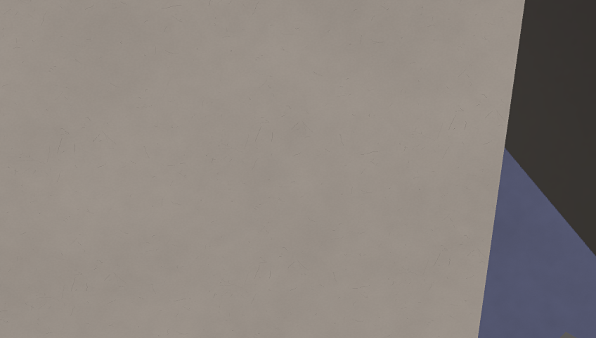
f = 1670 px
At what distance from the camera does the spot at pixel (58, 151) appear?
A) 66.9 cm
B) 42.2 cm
A
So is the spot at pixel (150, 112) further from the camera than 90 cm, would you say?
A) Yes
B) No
B
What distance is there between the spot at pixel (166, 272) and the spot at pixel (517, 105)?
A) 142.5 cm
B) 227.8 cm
A
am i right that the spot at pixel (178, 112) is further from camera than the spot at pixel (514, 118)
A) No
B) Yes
A
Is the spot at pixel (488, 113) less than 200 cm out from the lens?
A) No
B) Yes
B
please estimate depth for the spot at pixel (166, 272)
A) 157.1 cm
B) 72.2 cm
B
